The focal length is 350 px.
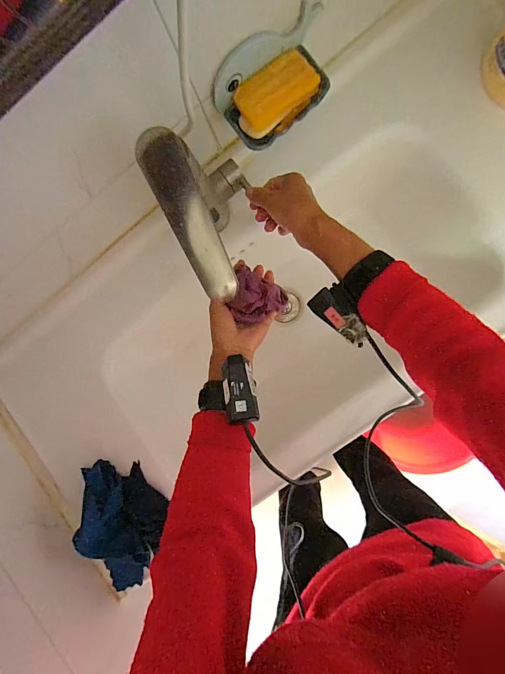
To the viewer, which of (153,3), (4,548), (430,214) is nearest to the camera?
(153,3)

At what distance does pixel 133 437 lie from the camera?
596 mm

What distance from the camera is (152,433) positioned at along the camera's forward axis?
600mm

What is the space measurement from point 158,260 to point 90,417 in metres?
0.29

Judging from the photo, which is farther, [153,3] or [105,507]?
[105,507]

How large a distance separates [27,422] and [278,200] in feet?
1.83

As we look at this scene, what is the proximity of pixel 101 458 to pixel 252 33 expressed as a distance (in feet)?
2.08

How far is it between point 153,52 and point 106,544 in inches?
25.20

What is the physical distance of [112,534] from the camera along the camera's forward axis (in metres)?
0.55

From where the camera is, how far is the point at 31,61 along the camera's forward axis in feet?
0.86

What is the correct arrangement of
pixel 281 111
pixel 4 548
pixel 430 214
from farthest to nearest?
pixel 430 214, pixel 4 548, pixel 281 111

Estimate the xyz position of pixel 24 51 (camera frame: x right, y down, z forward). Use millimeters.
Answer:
(-167, -209, 255)

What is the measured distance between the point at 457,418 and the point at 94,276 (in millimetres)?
535

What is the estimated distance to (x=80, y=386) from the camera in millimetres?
603

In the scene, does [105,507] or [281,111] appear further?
[105,507]

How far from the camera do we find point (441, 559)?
371mm

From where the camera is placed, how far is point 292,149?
1.924ft

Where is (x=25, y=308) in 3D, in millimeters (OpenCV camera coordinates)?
(-371, -47, 569)

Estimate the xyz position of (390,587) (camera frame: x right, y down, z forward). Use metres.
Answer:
(0.113, 0.204, 0.284)

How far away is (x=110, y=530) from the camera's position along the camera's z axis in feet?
1.79

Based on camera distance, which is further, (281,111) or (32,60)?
(281,111)

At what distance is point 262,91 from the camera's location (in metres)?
0.42

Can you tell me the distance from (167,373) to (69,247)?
0.25 meters
